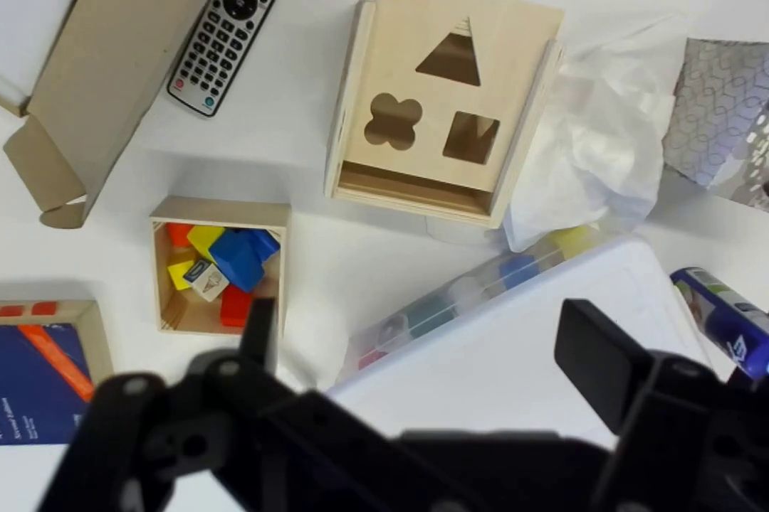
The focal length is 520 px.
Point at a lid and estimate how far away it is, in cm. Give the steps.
Pixel: (431, 107)
Endpoints: (341, 82), (539, 121)
Span in pixels = √((539 − 341)² + (121 − 82)²) = 202 px
Real span ≈ 14.8 cm
Distance from the camera = focal length × real span ÷ span in pixels = 520 × 14.8 ÷ 202 = 38.1 cm
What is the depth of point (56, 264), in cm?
58.4
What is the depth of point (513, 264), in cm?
54.7
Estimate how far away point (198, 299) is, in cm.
58.1
